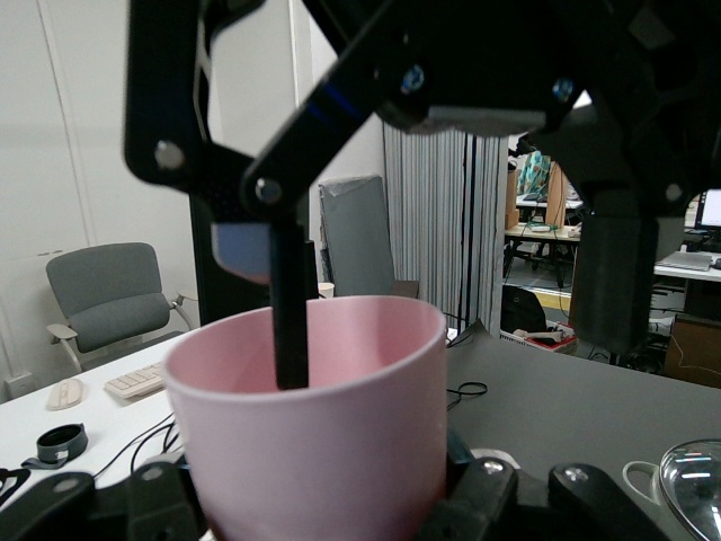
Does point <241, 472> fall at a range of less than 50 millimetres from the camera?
no

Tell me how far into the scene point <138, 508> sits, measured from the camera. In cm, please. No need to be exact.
9 centimetres

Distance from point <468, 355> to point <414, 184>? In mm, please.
1574 millimetres

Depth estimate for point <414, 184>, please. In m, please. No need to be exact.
2.50 metres

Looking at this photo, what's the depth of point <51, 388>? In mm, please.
1015 millimetres

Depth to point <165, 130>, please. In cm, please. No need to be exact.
9 centimetres

